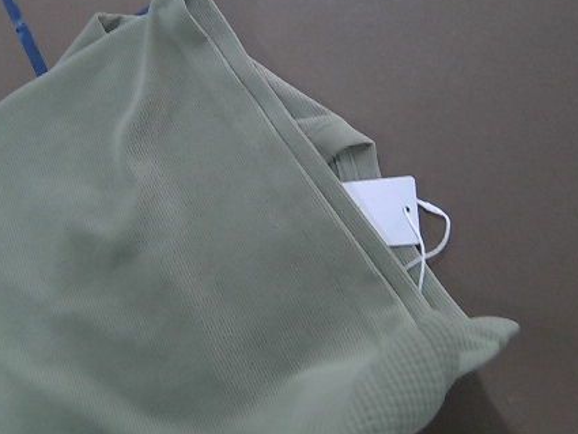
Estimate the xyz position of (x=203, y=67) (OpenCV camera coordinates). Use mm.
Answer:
(-58, -102, 422)

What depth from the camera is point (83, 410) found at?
38.5 centimetres

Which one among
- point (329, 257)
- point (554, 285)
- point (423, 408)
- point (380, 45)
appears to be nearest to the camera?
point (423, 408)

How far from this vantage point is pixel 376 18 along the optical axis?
0.404 meters

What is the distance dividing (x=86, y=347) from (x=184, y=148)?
0.141 metres

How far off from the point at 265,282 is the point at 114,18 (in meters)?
0.227

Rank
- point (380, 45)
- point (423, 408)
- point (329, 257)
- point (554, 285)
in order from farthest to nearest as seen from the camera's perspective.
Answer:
point (380, 45) → point (329, 257) → point (554, 285) → point (423, 408)

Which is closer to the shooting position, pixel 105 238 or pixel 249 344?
pixel 249 344

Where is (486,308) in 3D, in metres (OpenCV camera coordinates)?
(0.106, 0.049, 0.343)

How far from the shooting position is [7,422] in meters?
0.394

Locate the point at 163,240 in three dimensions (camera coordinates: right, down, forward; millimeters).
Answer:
(-80, 15, 399)

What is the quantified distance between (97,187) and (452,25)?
0.830ft

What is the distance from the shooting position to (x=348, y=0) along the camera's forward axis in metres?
0.412

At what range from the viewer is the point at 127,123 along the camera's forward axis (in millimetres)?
426

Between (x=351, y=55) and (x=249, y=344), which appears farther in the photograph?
(x=351, y=55)

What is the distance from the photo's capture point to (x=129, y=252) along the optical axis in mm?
403

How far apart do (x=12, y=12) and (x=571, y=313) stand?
0.443 metres

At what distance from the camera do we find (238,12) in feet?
1.412

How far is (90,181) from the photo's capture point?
0.423 meters

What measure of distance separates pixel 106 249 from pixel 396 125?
201 mm

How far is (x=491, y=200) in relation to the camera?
35.7 cm

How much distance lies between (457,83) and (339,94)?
0.072 metres
